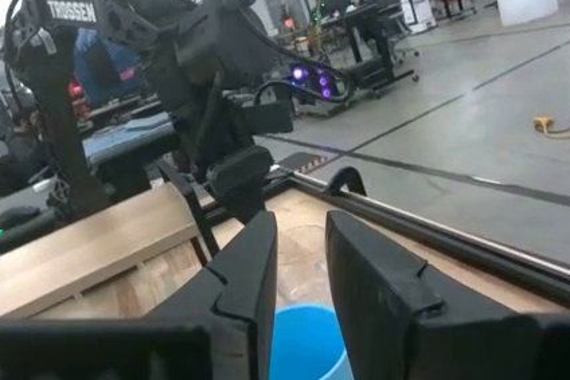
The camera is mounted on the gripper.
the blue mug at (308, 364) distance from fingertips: 10.5 in
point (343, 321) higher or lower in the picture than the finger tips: lower
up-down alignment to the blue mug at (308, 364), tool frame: down: 8.4 in
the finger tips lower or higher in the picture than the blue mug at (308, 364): higher
